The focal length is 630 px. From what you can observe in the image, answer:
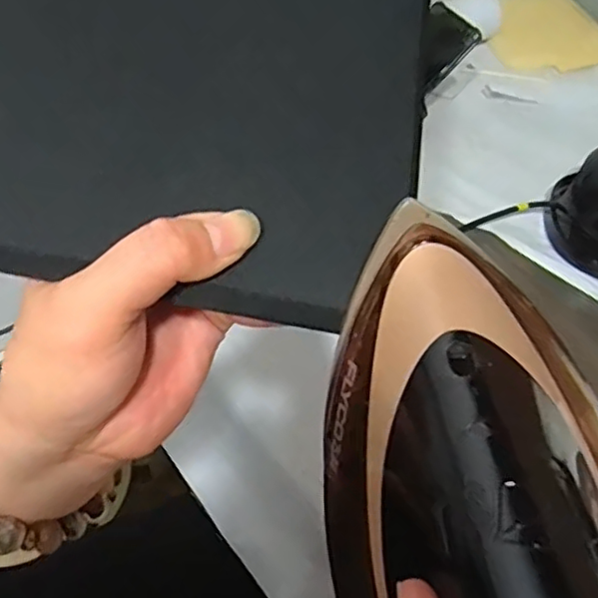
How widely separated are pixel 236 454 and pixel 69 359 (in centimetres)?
38.2

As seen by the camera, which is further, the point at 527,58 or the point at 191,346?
the point at 527,58

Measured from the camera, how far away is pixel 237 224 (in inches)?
7.76

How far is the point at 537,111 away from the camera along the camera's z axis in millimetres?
817

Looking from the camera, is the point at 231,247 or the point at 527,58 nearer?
the point at 231,247

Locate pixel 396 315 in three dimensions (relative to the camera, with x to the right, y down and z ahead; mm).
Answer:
(28, 5, 180)

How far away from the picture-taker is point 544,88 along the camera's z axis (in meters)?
0.84

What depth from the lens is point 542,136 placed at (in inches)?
31.36

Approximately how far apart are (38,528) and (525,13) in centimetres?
90.9

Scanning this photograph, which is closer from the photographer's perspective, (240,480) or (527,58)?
(240,480)

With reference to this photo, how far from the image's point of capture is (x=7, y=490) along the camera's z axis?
0.24 m

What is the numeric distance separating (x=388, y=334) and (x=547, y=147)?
69.4cm

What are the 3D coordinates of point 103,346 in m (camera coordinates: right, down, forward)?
(-0.057, 0.014, 0.183)

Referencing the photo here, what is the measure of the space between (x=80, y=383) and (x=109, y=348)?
0.045 feet

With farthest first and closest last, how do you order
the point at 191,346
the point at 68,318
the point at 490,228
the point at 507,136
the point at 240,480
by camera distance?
the point at 507,136
the point at 490,228
the point at 240,480
the point at 191,346
the point at 68,318

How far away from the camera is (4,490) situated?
0.796 ft

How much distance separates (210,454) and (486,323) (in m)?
0.42

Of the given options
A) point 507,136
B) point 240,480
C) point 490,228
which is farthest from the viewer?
point 507,136

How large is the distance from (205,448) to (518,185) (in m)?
0.47

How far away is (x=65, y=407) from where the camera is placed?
0.19 meters

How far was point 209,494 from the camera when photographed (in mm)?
551

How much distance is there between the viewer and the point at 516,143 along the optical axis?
2.567ft

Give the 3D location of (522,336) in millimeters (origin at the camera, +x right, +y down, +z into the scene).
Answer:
(63, 11, 179)
